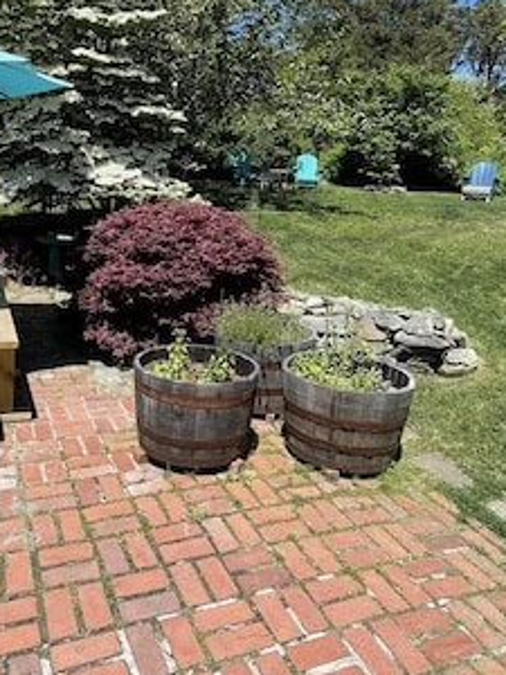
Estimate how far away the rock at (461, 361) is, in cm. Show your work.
Endpoints: (439, 366), (480, 363)
Physical size ≈ 29.1 cm
Size in the image = √((480 − 439)² + (366 − 363)²) = 41 px
Focal length ≈ 640 px
Distance = focal length × physical size ÷ size in the image = 640 × 29.1 ÷ 41 = 454.2 cm
